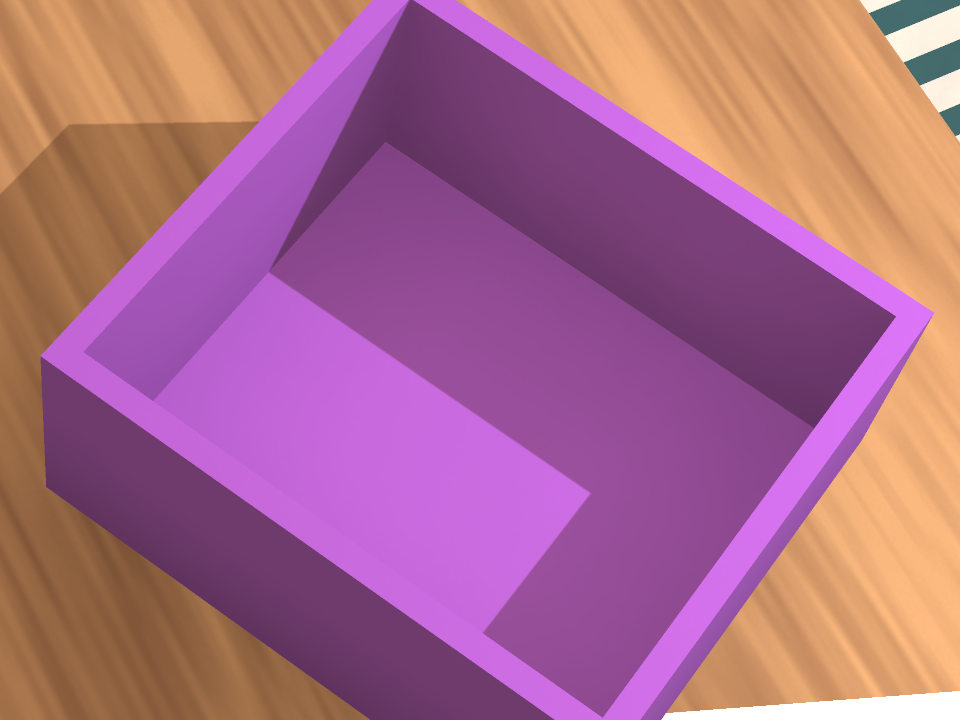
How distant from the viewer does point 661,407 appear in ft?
1.921

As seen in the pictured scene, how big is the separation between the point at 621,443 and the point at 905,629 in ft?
0.240

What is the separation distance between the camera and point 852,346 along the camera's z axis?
555mm

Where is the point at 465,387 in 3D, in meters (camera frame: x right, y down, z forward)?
(-0.003, 0.006, 0.582)

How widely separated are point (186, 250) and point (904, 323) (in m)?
0.145

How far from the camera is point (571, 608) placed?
1.838ft

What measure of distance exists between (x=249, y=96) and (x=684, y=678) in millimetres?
175

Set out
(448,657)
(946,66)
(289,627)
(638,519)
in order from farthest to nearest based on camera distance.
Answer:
(946,66) → (638,519) → (289,627) → (448,657)

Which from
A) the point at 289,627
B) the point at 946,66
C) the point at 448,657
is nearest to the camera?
the point at 448,657

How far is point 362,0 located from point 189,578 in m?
0.157

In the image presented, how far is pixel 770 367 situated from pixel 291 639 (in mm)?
123

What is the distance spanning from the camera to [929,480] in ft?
1.933

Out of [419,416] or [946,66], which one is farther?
[946,66]

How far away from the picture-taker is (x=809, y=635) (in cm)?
56.8

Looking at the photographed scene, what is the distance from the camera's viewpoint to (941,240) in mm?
619

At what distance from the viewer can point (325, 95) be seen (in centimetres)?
54.9

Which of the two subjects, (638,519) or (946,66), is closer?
(638,519)

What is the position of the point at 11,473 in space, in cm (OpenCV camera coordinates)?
(-9.9, 2.4, 56.2)

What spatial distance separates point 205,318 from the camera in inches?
22.37

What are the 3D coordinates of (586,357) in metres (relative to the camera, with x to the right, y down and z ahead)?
(0.024, -0.001, 0.589)

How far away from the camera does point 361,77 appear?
1.847 feet

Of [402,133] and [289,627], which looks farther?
[402,133]

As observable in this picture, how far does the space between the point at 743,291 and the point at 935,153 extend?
9.1 centimetres
